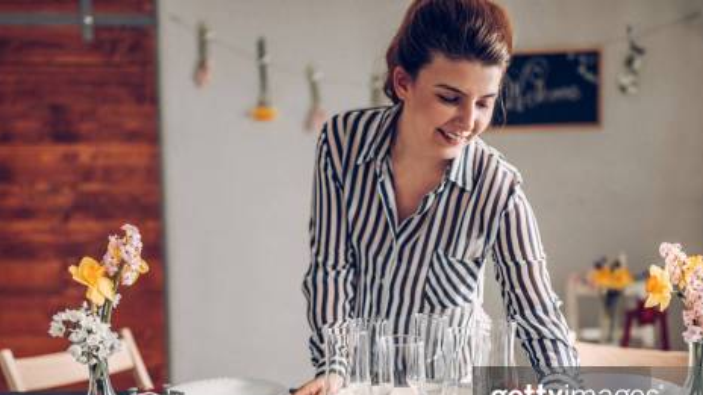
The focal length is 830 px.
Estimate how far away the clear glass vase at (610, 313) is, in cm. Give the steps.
Endpoints: (613, 289), (606, 342)
Physical size ≈ 21.5 cm
Size in the image = √((613 - 606)² + (342 - 289)²) = 53 px
Distance = focal length · physical size / size in the image = 830 · 21.5 / 53 = 336.7 cm
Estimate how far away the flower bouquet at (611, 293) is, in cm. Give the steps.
Endpoints: (598, 260), (616, 341)
Physical size ≈ 32.7 cm
Size in the image = √((616 - 598)² + (341 - 260)²) = 83 px
Distance = focal length · physical size / size in the image = 830 · 32.7 / 83 = 327.0 cm
